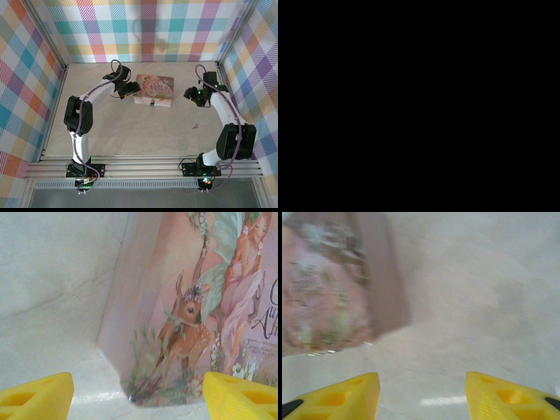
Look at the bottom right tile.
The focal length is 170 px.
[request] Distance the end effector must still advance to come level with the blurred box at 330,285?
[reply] 11.9 centimetres
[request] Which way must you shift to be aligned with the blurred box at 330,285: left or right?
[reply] Left
